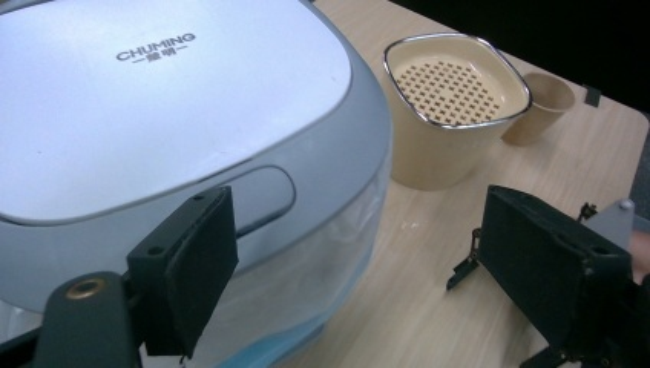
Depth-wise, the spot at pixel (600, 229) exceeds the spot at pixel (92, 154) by four inches.
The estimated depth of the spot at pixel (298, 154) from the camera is five inches.
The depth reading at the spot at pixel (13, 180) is five inches.
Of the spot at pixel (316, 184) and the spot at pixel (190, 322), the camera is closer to the spot at pixel (190, 322).
